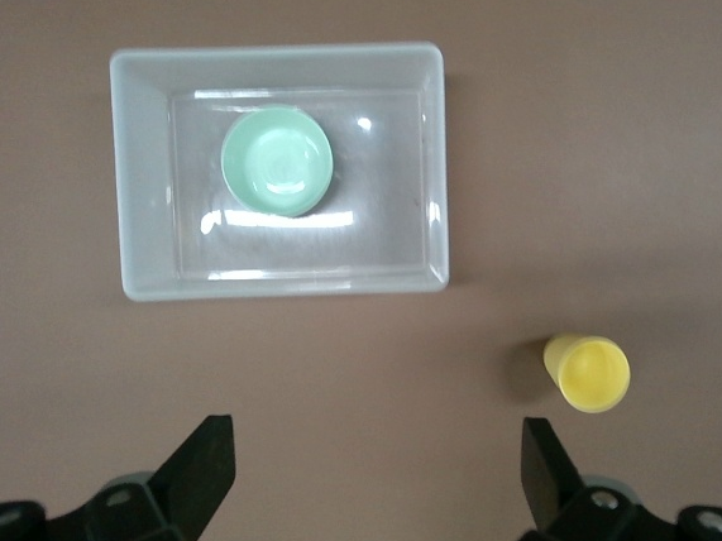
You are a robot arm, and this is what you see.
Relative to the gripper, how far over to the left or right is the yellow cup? 0.207 metres to the right
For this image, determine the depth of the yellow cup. 0.535 metres
